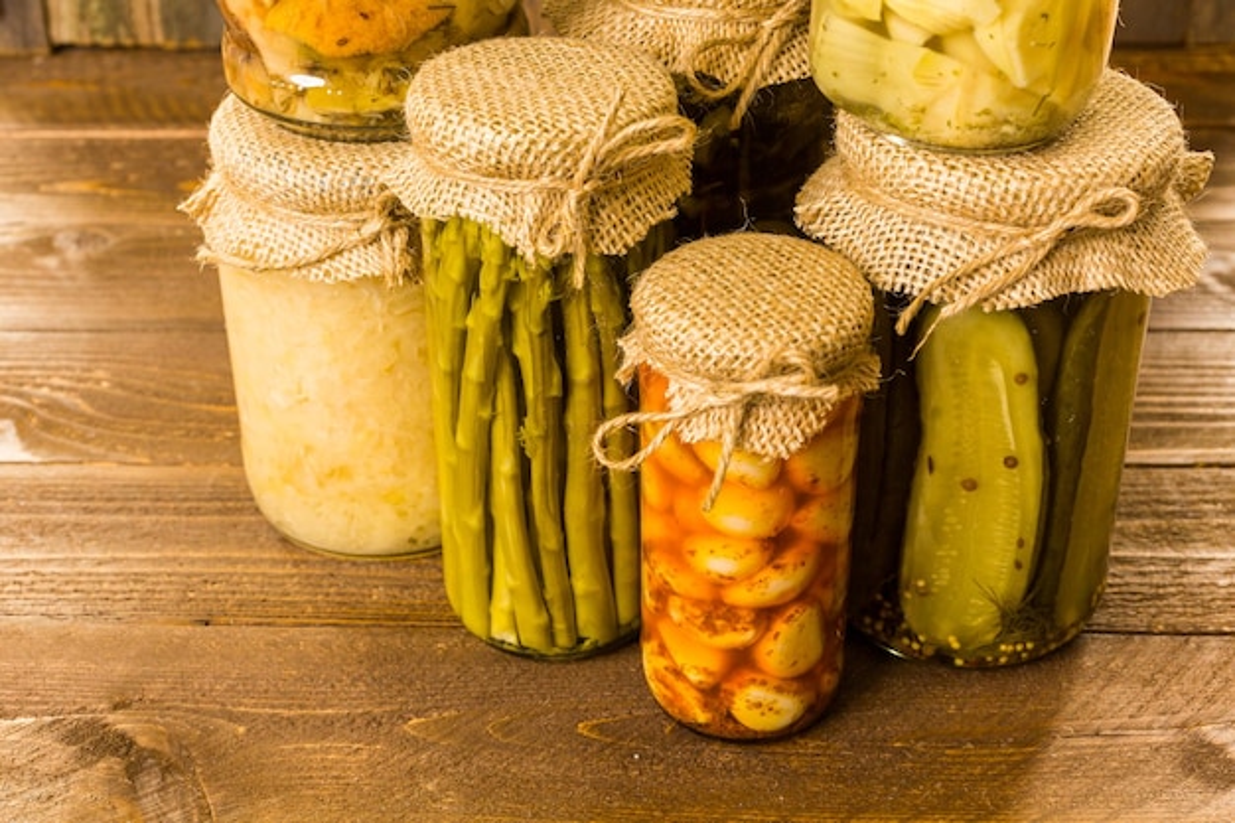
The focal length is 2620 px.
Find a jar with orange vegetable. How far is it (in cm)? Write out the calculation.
Location: (746, 474)
Edges: (738, 735), (754, 233)
Size in pixels = √((754 - 738)² + (735 - 233)²) = 502 px
True size ≈ 14.3 cm
Depth = focal length × true size / size in pixels = 2620 × 14.3 / 502 = 74.6 cm
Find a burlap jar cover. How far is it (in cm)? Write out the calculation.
Location: (1018, 208)
Edges: (801, 227), (1204, 184)
Size in pixels = √((1204 - 801)² + (227 - 184)²) = 405 px
True size ≈ 11.5 cm
Depth = focal length × true size / size in pixels = 2620 × 11.5 / 405 = 74.4 cm
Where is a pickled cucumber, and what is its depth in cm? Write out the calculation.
Location: (971, 482)
Edges: (959, 652), (987, 312)
Size in pixels = √((987 - 959)² + (652 - 312)²) = 341 px
True size ≈ 10.1 cm
Depth = focal length × true size / size in pixels = 2620 × 10.1 / 341 = 77.6 cm
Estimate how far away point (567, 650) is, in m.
0.82
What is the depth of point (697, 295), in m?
0.74
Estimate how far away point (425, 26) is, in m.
0.79
